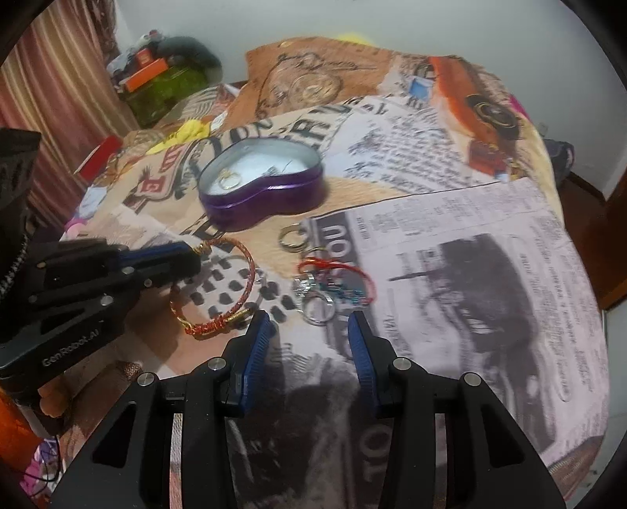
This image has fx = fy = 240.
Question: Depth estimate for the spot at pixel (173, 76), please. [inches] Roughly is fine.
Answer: Approx. 40 in.

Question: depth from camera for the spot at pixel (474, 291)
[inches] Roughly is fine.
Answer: Approx. 5 in.

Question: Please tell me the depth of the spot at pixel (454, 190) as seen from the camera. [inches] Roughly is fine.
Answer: Approx. 7 in.

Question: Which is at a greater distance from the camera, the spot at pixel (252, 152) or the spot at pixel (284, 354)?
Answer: The spot at pixel (252, 152).

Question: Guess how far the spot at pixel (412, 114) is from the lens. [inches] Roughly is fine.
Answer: Approx. 11 in.

